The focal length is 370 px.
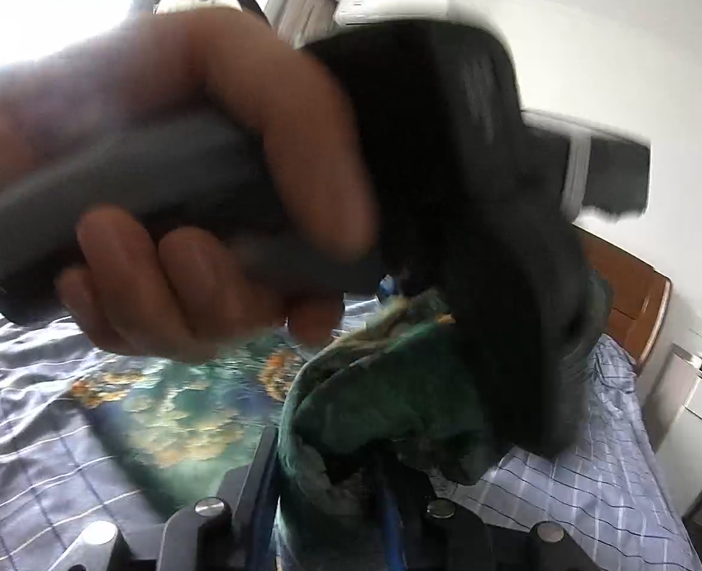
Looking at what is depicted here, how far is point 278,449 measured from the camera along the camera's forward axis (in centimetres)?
11.1

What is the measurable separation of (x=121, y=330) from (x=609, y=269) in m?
1.980

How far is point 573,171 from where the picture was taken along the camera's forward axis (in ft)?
0.228

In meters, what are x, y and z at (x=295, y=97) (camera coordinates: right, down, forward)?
(-0.009, -0.032, 0.056)

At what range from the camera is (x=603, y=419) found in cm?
79.0

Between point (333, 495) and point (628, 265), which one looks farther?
point (628, 265)

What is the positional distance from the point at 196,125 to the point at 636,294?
200.6 cm

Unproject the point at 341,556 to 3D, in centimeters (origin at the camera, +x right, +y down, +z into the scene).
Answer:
(-0.2, 9.5, 10.4)

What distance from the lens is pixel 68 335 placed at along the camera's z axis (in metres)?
0.392

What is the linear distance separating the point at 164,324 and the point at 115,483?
0.897ft

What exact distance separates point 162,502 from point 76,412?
0.486 feet

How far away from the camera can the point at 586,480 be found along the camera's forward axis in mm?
461

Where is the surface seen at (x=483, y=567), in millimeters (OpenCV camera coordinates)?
(29, 56, 55)

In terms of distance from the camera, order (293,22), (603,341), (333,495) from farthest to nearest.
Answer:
(293,22)
(603,341)
(333,495)

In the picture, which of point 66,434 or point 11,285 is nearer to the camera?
point 11,285

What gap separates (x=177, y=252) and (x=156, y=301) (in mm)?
12

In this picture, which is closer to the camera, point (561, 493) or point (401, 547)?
point (401, 547)

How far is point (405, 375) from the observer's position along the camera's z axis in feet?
0.330

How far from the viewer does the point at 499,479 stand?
1.389 ft

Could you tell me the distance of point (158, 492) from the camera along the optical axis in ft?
0.770

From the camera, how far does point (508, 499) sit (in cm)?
38.5

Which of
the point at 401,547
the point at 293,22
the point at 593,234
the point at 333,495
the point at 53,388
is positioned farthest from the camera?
the point at 293,22

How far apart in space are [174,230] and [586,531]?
0.561 metres
